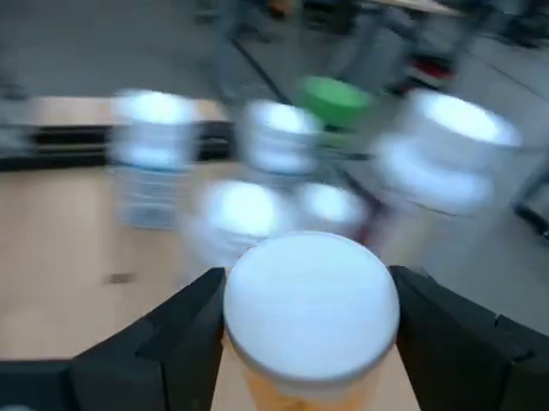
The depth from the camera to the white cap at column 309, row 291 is 9.6 centimeters.
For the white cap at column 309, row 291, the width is 4.2 centimeters.
